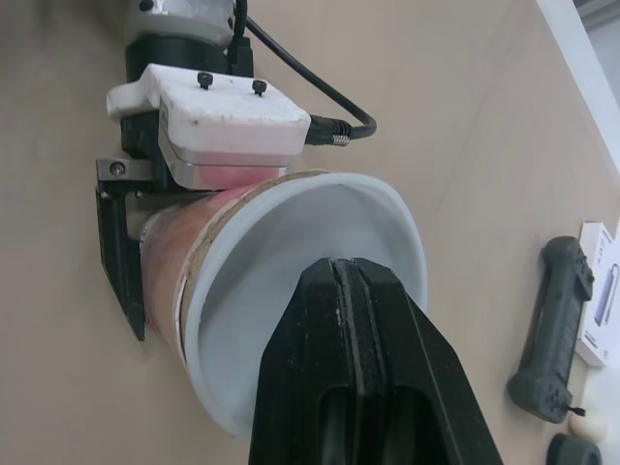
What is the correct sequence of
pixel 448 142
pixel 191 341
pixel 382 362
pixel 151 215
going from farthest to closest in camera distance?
pixel 448 142, pixel 151 215, pixel 191 341, pixel 382 362

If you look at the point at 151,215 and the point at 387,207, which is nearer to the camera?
the point at 387,207

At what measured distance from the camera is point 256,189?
96 millimetres

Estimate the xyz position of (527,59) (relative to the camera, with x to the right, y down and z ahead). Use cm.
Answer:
(27.7, -22.2, 47.8)

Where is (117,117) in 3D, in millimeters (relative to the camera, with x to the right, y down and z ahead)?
(-89, -53, 172)

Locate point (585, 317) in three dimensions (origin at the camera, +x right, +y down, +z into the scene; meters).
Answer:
(0.358, 0.110, 0.486)

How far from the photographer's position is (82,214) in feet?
0.600

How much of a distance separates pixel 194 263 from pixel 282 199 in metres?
0.026

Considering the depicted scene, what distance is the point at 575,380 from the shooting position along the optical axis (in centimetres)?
49.9

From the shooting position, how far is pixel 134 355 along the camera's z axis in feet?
0.623

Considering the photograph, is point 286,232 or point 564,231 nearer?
point 286,232

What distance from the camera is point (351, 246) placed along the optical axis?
11.0cm

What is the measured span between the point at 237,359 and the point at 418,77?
322 mm

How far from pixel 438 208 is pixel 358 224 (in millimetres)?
260

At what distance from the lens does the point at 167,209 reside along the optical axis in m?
0.179

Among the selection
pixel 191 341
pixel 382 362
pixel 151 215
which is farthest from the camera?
pixel 151 215

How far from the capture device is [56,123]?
18.0 centimetres

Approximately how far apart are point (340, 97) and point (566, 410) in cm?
42.8

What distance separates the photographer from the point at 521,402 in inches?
15.28

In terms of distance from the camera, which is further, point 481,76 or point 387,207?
point 481,76

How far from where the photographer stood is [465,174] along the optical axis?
14.79 inches

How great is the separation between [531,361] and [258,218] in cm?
42.7

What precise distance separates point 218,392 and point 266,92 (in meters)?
0.107
